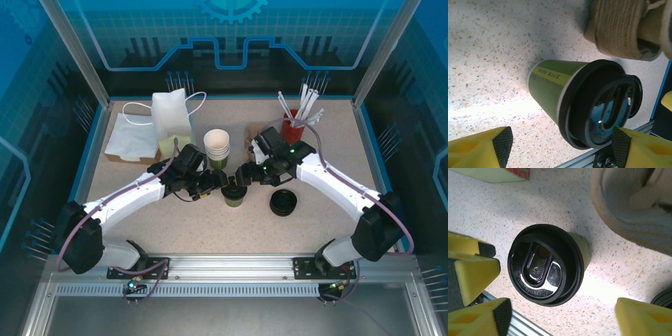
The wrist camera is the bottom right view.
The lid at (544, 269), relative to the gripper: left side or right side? left
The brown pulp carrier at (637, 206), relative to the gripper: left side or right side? right
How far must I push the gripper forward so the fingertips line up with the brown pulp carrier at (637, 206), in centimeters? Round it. 5
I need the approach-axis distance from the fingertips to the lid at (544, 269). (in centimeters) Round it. 4
